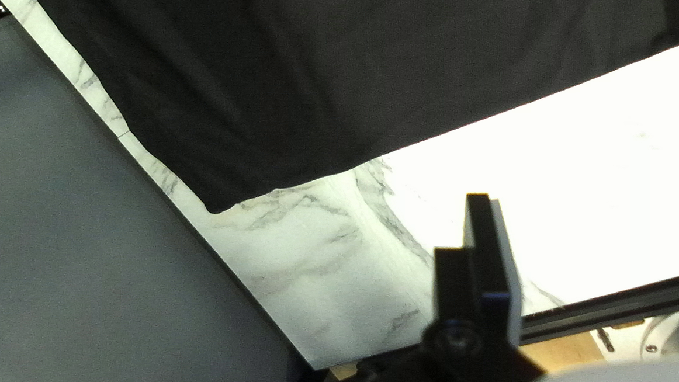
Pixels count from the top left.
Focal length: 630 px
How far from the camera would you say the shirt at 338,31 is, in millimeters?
I'd say 460mm.
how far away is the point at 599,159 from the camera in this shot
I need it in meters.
0.443m.
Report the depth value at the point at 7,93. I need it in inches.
I'd say 22.1in.
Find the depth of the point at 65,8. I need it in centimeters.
About 52.6cm from the camera.
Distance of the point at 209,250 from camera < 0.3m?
no
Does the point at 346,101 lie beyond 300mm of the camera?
yes
